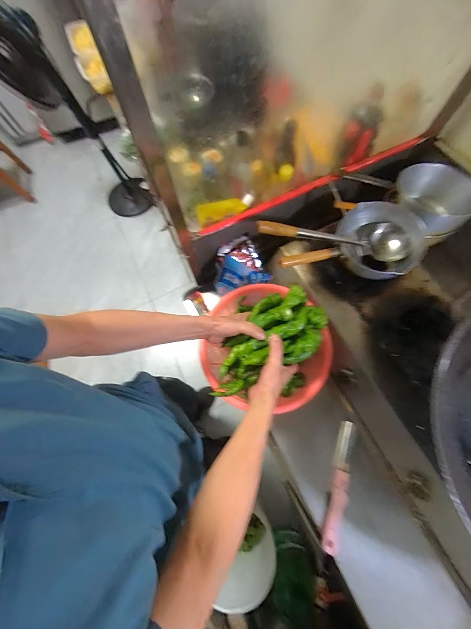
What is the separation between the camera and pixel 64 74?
1661mm

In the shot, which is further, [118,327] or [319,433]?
[319,433]

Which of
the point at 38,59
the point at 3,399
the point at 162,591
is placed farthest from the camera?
the point at 38,59

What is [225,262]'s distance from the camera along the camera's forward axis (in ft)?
2.315

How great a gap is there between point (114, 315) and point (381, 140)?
0.912 m

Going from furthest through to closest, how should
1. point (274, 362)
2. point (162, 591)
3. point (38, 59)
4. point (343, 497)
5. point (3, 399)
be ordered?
point (38, 59) → point (343, 497) → point (274, 362) → point (162, 591) → point (3, 399)

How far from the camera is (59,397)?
0.785 ft

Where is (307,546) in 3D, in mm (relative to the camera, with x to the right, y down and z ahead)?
(287, 931, 946)

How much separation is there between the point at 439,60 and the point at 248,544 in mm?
1751

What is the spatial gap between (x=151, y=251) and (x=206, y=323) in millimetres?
1541

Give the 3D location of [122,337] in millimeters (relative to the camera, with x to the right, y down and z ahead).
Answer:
(-201, 42, 420)

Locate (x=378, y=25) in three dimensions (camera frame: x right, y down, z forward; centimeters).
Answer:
(45.6, -92.2, 75.4)

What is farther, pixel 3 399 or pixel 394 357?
pixel 394 357

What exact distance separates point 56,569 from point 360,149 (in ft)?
3.053

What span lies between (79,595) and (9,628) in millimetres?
49

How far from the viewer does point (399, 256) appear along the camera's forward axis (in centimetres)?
61.0

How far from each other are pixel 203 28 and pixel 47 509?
1358mm

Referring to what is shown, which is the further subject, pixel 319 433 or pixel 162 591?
pixel 319 433

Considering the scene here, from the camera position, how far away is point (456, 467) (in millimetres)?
431

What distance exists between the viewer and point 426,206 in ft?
2.324

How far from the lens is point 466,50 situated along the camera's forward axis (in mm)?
538

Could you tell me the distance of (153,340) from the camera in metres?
0.460

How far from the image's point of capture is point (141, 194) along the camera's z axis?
190.9 centimetres
